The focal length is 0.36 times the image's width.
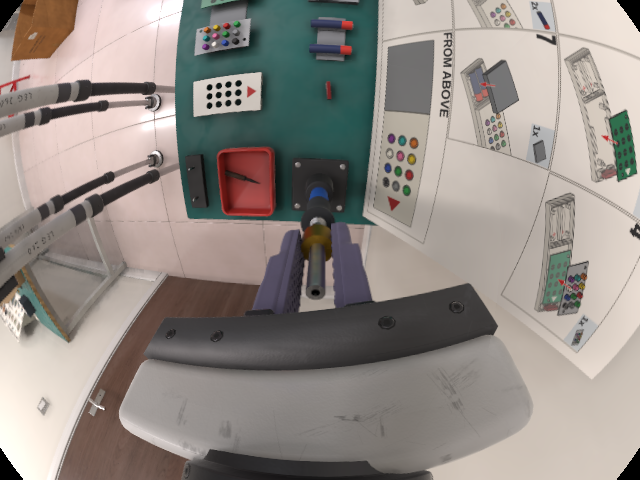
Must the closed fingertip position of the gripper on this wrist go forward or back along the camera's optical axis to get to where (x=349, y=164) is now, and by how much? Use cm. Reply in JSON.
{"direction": "forward", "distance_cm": 10.2}

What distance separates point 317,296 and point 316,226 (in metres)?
0.052

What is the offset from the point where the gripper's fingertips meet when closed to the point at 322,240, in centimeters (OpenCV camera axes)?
(0.3, 0.1, -1.5)

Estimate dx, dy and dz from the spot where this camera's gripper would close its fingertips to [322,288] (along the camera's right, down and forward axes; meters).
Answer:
(0.003, 0.023, -0.047)

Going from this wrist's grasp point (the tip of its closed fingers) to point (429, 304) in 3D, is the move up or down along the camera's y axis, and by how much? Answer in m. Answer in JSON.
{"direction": "down", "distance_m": 0.019}

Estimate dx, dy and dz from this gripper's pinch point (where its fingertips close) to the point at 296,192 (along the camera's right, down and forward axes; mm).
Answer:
(-26, -55, 111)

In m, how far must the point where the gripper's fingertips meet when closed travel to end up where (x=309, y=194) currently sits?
0.092

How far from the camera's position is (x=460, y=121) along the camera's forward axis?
0.140 m

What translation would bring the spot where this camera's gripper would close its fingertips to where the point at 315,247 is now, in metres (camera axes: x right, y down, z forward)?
(-0.001, 0.005, -0.018)

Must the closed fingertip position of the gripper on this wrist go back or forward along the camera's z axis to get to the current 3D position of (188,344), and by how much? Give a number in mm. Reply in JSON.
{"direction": "back", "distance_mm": 93}

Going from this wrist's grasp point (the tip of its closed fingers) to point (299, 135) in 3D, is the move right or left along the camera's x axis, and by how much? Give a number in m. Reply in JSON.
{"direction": "left", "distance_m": 0.022}

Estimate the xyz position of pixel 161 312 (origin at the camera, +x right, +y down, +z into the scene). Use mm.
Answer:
(-917, 419, 1064)

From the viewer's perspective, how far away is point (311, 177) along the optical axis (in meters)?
0.246

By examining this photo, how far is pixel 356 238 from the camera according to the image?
47.78 inches

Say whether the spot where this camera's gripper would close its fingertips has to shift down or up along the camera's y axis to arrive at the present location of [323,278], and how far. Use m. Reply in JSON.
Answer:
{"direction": "down", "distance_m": 0.019}

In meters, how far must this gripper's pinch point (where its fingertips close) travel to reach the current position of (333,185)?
0.125

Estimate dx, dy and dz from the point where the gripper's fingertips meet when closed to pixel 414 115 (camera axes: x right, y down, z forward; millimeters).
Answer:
(88, -113, 24)

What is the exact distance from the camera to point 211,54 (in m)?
0.185
